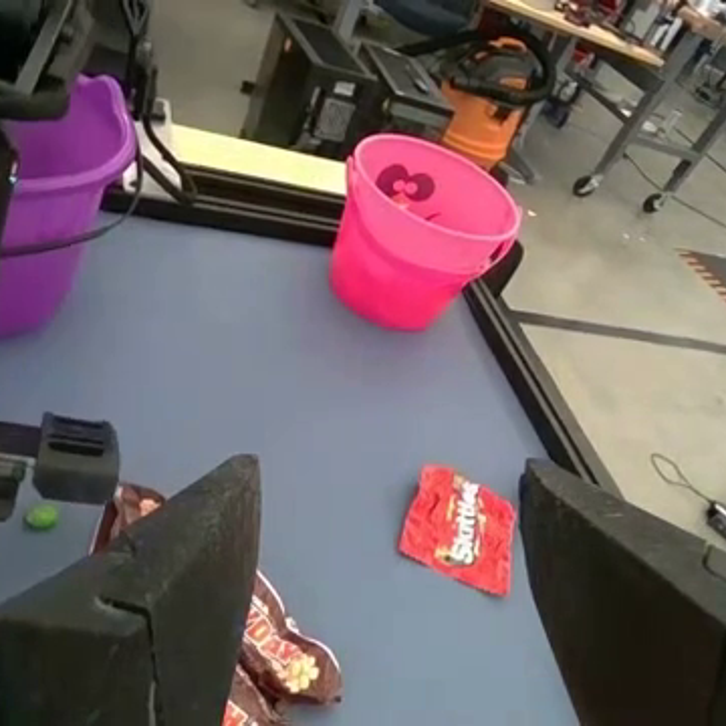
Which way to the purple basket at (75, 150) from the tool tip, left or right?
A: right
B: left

B: left

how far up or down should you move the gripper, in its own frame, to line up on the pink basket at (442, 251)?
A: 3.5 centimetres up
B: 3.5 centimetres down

B: 3.5 centimetres down

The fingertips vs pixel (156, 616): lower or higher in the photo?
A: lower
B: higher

B: higher

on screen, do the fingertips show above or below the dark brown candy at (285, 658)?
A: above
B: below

A: above

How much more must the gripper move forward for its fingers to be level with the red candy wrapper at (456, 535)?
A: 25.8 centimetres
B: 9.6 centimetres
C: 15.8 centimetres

A: 25.8 centimetres

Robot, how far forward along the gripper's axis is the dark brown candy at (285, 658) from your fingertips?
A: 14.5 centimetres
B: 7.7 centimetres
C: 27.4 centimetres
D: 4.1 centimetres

A: 14.5 centimetres

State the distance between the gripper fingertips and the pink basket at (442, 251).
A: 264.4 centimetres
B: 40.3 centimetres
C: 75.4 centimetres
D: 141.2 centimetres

B: 40.3 centimetres

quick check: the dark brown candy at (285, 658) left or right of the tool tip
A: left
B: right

A: left

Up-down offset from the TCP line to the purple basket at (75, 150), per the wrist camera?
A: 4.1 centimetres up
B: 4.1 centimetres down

A: 4.1 centimetres up

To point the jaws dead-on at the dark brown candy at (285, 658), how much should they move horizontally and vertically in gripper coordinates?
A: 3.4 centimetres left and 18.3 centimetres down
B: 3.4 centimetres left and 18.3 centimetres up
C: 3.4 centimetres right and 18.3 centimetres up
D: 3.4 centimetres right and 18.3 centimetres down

A: 3.4 centimetres left and 18.3 centimetres down

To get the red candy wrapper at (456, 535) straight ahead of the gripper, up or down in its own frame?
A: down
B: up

A: down

